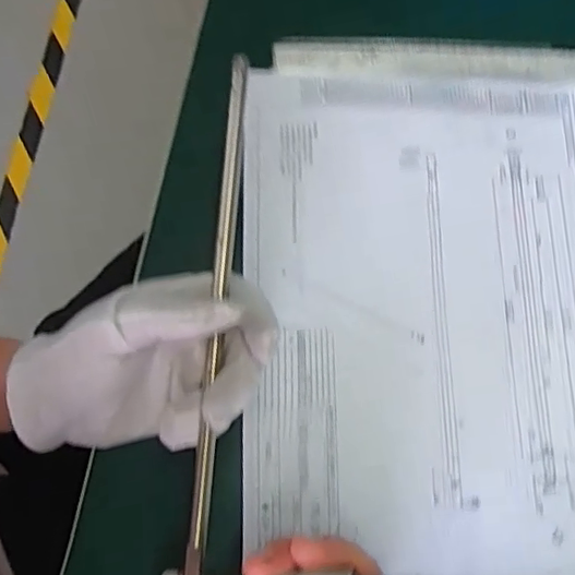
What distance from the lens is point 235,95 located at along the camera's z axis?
314mm

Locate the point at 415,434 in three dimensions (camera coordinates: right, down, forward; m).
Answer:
(0.069, 0.080, 0.323)

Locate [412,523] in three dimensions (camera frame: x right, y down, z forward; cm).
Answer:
(6.5, 12.1, 30.5)

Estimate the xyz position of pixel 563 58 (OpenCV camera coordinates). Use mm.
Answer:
(184, -152, 401)

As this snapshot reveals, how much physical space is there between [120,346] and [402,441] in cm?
15.3

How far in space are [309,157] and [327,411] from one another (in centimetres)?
14.8

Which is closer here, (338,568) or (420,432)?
(338,568)

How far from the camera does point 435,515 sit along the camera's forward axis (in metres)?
0.306

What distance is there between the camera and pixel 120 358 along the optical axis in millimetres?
274

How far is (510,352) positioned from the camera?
1.101ft

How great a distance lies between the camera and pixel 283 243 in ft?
1.141

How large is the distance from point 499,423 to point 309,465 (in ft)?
0.348

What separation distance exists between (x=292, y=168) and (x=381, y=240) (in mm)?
66

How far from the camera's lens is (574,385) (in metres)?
0.329

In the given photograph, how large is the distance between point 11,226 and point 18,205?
0.041 metres

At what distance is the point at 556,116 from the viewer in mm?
381

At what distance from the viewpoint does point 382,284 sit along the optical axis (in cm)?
34.8

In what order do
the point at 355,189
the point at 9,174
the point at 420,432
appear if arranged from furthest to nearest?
the point at 9,174 > the point at 355,189 > the point at 420,432

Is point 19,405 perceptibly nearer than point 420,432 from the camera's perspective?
Yes

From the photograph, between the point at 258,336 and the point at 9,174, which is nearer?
the point at 258,336

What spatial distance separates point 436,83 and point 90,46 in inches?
40.07

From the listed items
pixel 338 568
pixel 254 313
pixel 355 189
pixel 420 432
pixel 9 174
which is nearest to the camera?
pixel 338 568

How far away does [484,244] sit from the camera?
357mm
